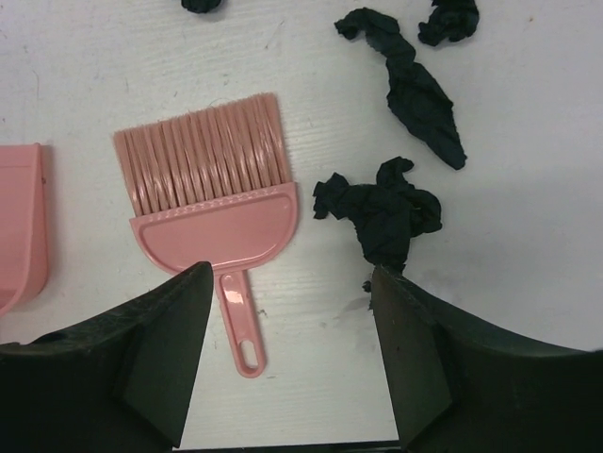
**If objects were handed over in order from the top of the image to the bottom, which of the handle at (237, 307) or the pink brush at (212, 191) would be handed over first?**
the pink brush

**In a swap of the handle at (237, 307) and the pink plastic dustpan at (24, 255), is the handle at (237, 307)'s trip across the image toward the left or right?**
left

**Suppose someone rolled the pink brush at (212, 191) directly at the pink plastic dustpan at (24, 255). Would it head toward the right or left of the photo?**
left

